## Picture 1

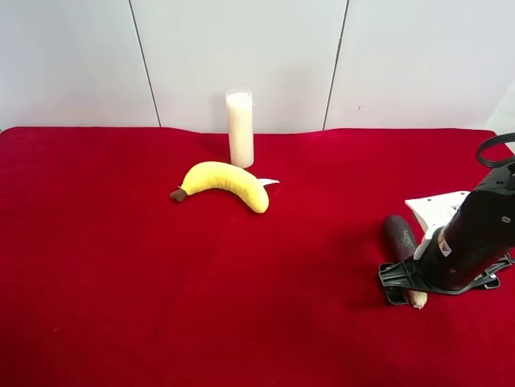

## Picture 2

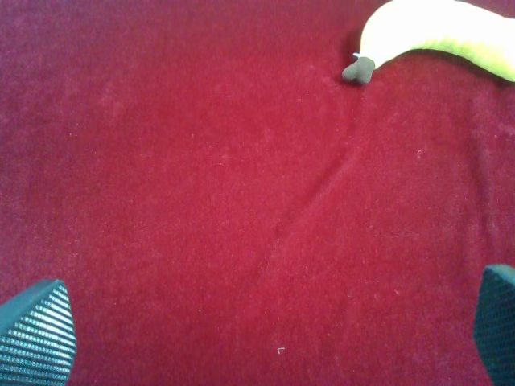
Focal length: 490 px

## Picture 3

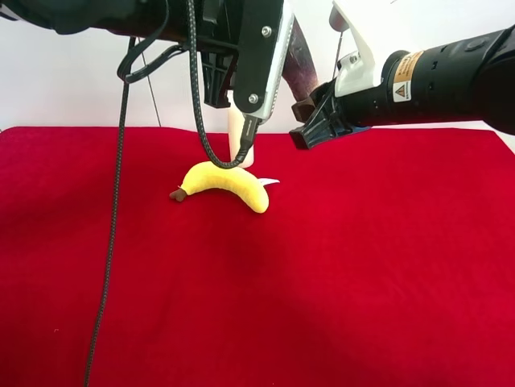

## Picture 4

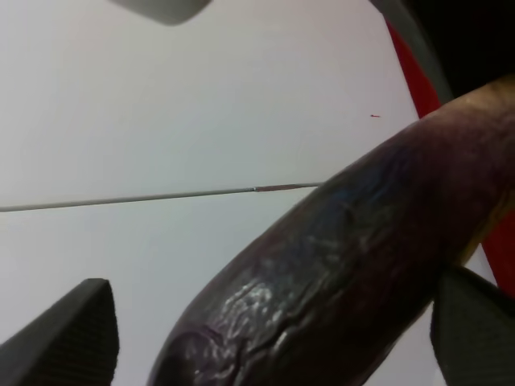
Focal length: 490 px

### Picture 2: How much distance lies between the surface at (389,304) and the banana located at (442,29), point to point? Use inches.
11.2 in

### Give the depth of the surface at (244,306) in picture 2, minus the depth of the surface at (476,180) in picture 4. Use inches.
10.3 in

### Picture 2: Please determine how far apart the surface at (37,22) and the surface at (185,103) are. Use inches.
7.9 in

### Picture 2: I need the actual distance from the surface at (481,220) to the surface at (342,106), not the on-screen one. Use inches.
6.4 in

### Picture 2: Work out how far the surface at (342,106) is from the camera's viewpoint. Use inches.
18.8 in

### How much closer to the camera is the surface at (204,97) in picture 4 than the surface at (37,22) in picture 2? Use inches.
4.0 in

